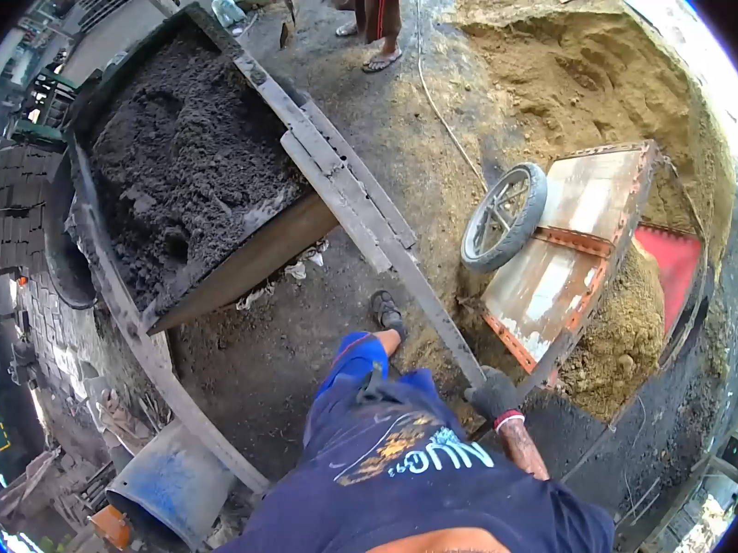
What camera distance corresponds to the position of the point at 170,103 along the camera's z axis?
1.472 ft

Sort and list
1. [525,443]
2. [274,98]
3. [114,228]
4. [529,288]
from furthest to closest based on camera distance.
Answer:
1. [529,288]
2. [114,228]
3. [274,98]
4. [525,443]

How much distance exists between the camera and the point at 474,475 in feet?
0.629

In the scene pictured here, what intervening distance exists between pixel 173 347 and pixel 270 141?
4.586 ft

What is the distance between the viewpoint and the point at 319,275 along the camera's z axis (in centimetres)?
132.2

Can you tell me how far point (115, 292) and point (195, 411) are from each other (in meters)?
0.322

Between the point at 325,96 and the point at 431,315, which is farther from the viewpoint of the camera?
the point at 325,96

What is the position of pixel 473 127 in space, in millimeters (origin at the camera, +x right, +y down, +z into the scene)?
(566, -812, 1317)

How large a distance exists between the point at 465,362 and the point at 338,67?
1.589 meters

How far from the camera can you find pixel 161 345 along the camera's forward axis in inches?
50.29

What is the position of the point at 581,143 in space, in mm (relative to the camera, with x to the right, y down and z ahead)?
(1205, -776, 1143)

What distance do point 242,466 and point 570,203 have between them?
3.886 ft

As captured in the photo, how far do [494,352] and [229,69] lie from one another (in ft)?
5.087

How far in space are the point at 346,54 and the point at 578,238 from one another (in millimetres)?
1499

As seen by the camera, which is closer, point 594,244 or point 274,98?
point 274,98

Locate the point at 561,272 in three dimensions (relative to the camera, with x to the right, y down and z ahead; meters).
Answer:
(0.554, -0.020, 0.681)

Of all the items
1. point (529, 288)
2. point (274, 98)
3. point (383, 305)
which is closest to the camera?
point (274, 98)

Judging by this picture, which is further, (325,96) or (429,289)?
(325,96)

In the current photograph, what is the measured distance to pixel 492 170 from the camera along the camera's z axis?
1.333 m

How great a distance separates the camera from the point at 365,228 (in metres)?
0.456

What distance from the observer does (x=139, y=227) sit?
487 mm

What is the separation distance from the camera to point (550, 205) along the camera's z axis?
859 millimetres

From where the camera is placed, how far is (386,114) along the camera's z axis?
1308 mm
